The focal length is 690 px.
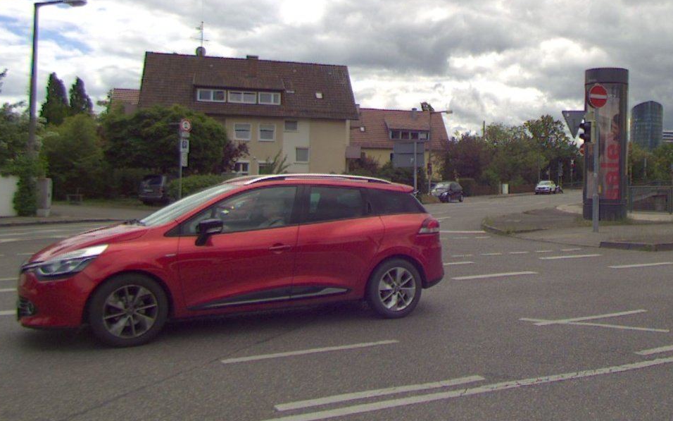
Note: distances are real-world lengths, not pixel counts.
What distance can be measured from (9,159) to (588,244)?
70.1 feet

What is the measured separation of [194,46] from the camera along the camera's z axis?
5944 cm

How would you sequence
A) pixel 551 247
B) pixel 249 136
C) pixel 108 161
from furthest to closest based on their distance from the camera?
pixel 249 136, pixel 108 161, pixel 551 247

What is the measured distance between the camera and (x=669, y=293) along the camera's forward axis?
8.15 metres

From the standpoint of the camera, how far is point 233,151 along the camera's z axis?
45.1 meters

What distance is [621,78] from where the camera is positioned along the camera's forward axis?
2126cm

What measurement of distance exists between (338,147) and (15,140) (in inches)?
1224

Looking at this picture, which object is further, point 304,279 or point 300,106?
point 300,106

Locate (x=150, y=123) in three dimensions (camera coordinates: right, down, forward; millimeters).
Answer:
(-9111, -4236, 36349)

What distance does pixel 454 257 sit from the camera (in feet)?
25.1

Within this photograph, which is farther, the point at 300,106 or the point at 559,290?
the point at 300,106

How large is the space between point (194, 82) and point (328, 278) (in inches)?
1949

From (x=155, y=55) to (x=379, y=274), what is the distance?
177 ft

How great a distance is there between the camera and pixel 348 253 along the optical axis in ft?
23.5

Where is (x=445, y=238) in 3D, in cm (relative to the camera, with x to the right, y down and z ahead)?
(121, 30, 756)

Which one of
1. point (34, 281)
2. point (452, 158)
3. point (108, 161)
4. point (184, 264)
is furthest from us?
point (452, 158)

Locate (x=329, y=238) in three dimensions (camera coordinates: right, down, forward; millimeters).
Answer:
(-53, 268, 7093)

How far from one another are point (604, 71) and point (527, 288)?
1490cm

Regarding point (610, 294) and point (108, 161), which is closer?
point (610, 294)

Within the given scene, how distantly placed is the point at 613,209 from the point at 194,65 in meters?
43.0

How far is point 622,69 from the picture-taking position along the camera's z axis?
21.2m

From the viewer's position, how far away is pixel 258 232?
685cm

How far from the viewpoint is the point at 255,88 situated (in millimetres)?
55311
